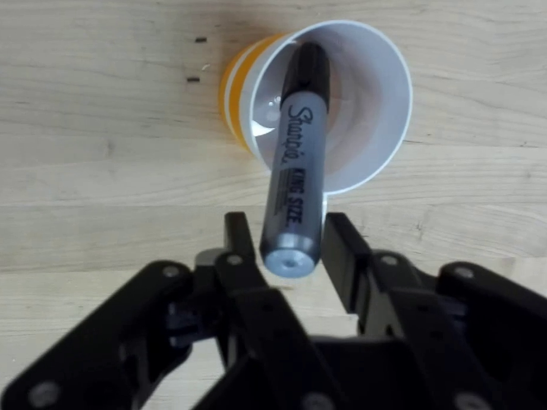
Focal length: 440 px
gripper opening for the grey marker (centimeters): 2
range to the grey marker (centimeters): 14
